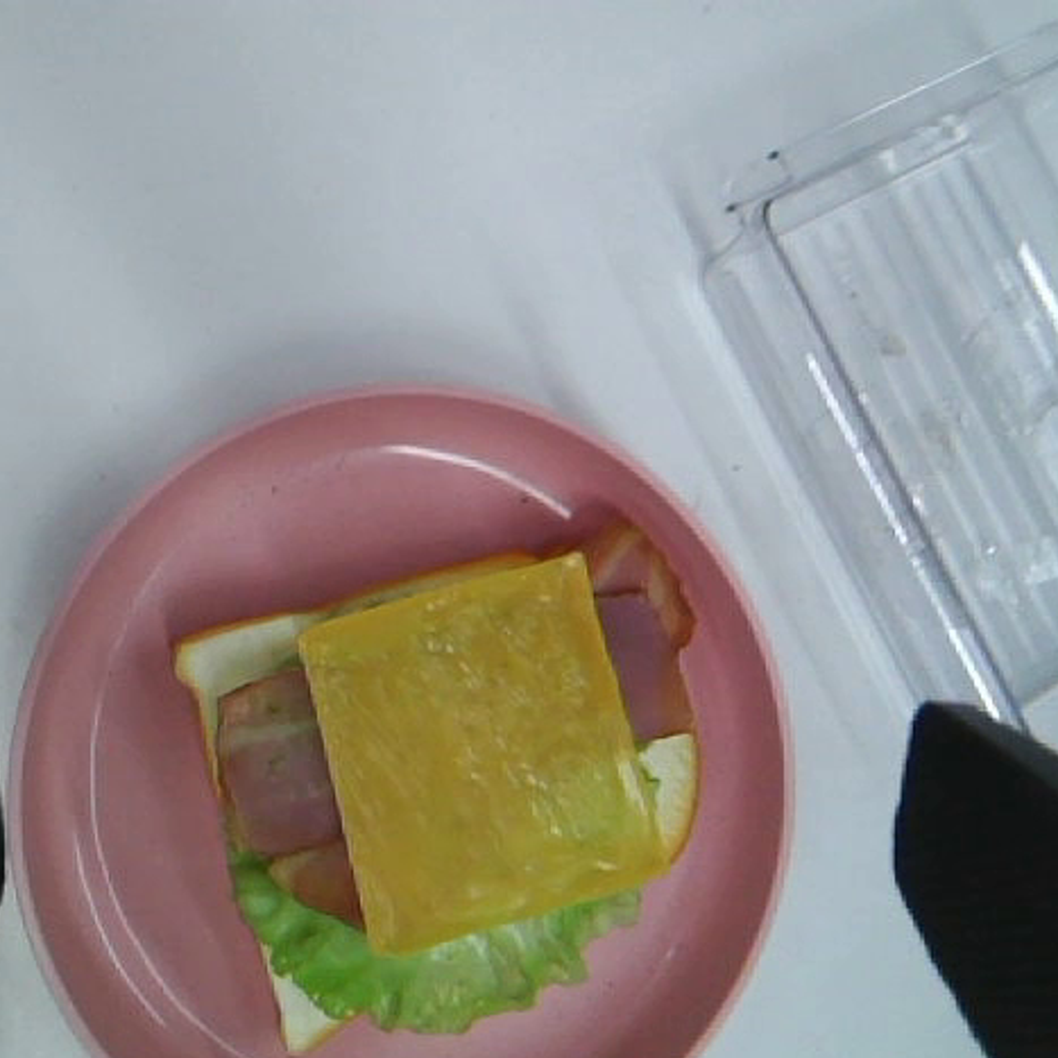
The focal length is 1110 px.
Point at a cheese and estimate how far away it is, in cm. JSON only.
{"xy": [495, 798], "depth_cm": 29.6}
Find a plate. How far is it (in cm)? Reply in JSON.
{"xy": [345, 492], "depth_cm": 32.2}
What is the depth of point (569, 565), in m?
0.306
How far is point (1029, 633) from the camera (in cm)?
37.3
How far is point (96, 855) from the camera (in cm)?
29.4
